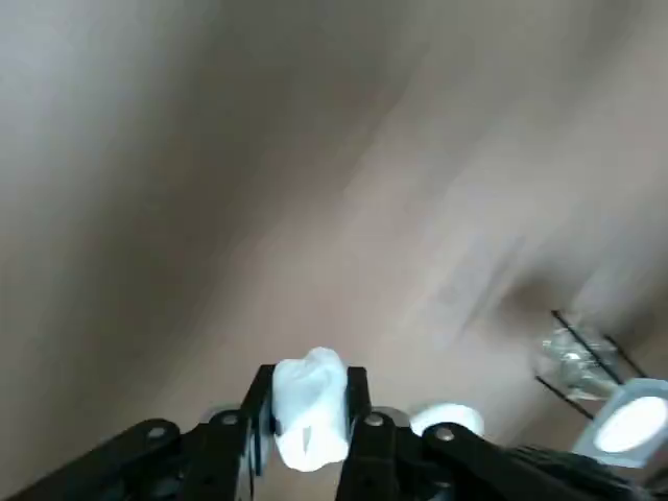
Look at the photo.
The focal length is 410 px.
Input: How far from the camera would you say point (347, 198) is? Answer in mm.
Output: approx. 387 mm
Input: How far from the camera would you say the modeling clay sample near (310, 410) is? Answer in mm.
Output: approx. 133 mm
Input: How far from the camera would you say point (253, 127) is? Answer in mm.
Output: approx. 341 mm
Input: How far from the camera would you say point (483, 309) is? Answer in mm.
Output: approx. 487 mm
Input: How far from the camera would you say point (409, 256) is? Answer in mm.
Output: approx. 430 mm
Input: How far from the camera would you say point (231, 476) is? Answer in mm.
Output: approx. 86 mm
